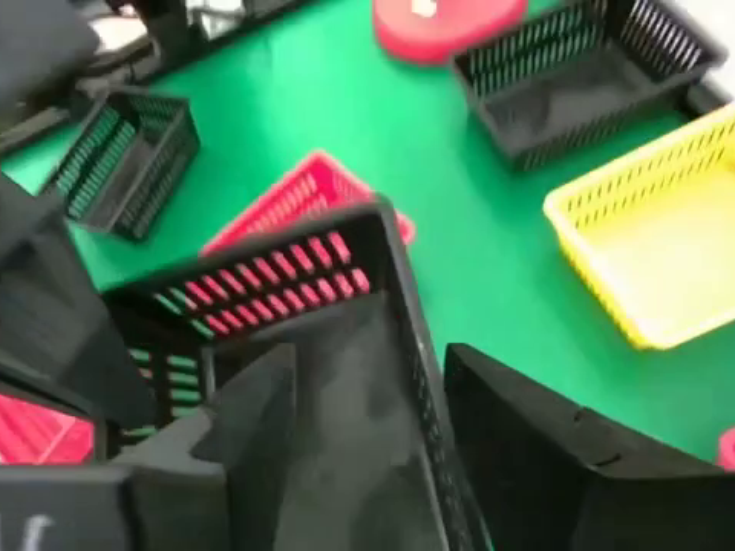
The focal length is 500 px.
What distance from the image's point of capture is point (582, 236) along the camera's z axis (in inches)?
14.24

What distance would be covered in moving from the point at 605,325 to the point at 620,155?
5.31 inches

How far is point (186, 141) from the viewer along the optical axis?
0.457 m

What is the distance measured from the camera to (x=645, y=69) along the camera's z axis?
398mm

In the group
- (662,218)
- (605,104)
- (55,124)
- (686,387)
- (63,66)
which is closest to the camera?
(63,66)

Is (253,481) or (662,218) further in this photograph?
(662,218)

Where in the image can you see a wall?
[420, 368]

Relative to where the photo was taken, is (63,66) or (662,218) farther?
(662,218)

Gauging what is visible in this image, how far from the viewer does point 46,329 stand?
140 mm

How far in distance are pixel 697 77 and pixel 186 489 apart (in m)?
0.406

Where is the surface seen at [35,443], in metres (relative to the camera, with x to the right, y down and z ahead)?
(-0.261, 0.132, 0.364)

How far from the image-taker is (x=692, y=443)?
30.3 cm

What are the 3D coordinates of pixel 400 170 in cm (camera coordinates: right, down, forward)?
(2.6, -8.8, 42.1)

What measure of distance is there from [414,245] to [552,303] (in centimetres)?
10.7

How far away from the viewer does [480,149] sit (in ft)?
1.354

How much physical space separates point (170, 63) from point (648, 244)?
1.647 ft

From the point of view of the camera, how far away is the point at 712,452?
0.300m

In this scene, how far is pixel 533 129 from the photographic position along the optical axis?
1.329ft
